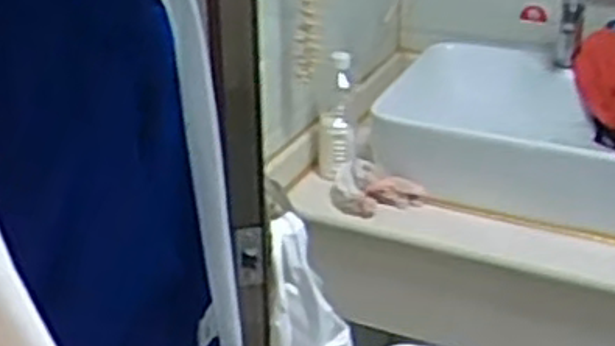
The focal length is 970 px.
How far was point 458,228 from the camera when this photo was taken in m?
1.53

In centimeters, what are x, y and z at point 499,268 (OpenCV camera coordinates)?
(28.9, 14.5, 148.4)

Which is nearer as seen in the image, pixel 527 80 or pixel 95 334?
pixel 95 334

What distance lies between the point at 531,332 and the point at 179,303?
3.563ft

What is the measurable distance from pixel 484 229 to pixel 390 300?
18.6cm

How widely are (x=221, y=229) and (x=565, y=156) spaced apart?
1.09m

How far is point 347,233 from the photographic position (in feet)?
4.94

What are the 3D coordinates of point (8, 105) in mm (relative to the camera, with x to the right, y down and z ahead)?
(-141, -32, 451)

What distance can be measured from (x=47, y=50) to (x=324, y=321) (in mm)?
550

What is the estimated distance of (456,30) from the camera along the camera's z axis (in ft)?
6.56

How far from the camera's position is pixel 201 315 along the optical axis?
0.51 meters

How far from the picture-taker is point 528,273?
1.48 meters

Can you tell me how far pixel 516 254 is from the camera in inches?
58.65

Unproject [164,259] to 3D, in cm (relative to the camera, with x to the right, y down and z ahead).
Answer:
(-7.3, 4.4, 49.4)

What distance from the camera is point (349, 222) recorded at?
1.54m

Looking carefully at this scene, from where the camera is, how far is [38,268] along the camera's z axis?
475 mm

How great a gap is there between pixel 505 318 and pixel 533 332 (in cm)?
4.6

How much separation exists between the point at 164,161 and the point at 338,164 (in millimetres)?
1181

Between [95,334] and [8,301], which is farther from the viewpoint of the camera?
[95,334]

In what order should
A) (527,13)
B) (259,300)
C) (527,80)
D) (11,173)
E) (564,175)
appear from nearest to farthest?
(11,173) → (259,300) → (564,175) → (527,80) → (527,13)

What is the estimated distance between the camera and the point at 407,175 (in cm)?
156.0

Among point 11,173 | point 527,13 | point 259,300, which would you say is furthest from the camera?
point 527,13
